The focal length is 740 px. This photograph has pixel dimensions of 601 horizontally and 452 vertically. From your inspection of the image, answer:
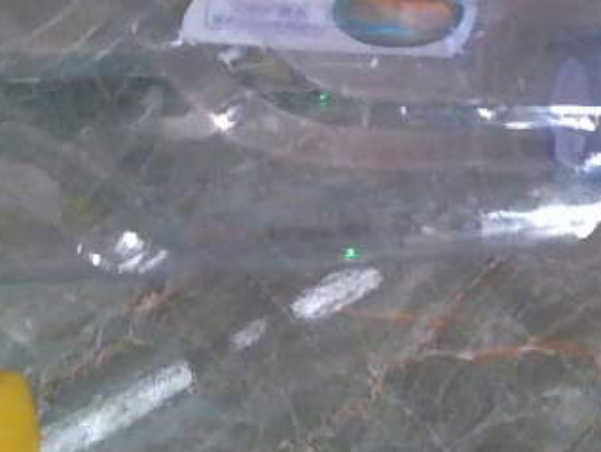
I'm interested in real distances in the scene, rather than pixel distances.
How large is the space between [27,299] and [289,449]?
0.069 metres

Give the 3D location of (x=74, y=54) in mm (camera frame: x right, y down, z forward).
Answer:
(-39, -30, 133)

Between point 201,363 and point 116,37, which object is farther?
point 201,363

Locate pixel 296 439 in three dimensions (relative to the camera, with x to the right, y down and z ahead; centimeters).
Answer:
(0.0, 5.0, 18.4)

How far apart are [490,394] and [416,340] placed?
2.8cm

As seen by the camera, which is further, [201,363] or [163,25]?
[201,363]

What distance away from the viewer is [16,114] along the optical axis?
132 millimetres

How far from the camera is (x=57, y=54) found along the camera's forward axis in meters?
0.133

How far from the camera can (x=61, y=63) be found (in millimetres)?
133

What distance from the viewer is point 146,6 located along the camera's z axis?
0.137 m

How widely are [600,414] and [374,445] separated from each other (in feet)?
0.224

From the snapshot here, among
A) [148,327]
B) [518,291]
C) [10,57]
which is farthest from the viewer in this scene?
[518,291]

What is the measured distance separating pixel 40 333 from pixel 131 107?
0.178ft

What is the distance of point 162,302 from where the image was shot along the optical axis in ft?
0.543

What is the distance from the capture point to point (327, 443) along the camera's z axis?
0.187 m

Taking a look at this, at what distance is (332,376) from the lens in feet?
0.596

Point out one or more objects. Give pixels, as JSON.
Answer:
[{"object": "clear bottle", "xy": [264, 120]}]

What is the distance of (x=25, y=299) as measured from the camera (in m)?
0.158
